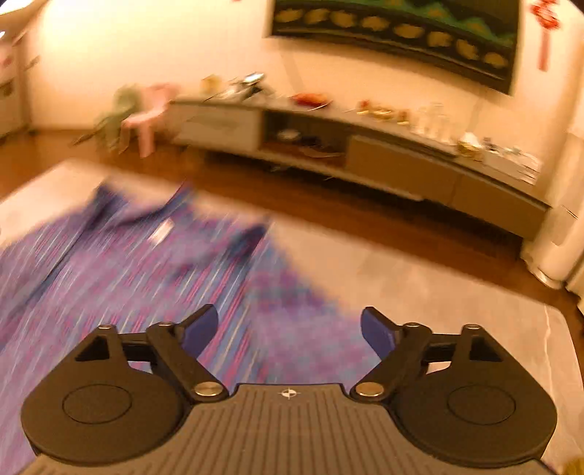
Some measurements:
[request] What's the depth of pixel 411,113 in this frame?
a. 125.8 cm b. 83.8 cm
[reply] a
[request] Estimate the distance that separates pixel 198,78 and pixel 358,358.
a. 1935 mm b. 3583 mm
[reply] a
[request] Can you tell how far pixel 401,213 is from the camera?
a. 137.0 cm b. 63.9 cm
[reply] a
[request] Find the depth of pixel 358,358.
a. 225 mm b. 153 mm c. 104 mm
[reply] a
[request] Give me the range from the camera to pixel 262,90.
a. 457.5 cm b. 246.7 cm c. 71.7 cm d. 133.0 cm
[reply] d
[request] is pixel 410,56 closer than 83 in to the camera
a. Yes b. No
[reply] a
